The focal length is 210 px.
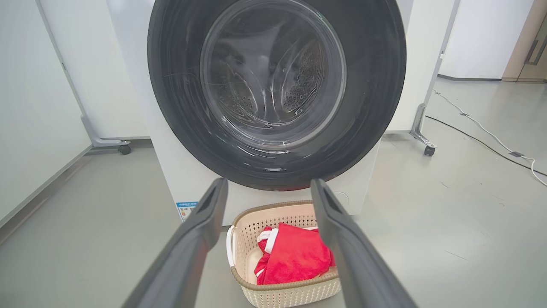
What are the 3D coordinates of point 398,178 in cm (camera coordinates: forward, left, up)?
(89.0, -53.1, -11.6)

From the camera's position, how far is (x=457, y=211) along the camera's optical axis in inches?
28.07

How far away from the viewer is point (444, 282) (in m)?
0.499

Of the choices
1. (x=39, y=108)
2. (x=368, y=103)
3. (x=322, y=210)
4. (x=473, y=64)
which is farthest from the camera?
(x=473, y=64)

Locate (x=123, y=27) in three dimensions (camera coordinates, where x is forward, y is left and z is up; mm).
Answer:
(379, 282, 233)

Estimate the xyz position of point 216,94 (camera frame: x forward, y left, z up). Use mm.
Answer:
(473, 128, 128)

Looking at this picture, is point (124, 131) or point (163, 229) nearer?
point (163, 229)

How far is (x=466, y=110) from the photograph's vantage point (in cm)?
166.8

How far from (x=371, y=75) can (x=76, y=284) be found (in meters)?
0.841

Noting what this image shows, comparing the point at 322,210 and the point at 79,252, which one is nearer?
the point at 322,210

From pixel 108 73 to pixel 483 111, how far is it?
8.410ft

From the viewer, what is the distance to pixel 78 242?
0.620 metres

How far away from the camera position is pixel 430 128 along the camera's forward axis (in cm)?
136.4

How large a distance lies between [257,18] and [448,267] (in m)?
0.760

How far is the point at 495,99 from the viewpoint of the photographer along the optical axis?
194.4cm

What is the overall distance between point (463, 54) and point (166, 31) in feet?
12.002

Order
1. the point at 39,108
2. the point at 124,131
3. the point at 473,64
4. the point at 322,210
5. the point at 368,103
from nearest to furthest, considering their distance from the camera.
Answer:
the point at 322,210
the point at 368,103
the point at 39,108
the point at 124,131
the point at 473,64

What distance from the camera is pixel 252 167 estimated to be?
49.8 cm

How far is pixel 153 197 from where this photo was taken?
0.793 meters

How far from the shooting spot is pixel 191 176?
1.787ft

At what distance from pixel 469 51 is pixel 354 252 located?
12.506 ft

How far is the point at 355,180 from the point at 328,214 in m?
0.561
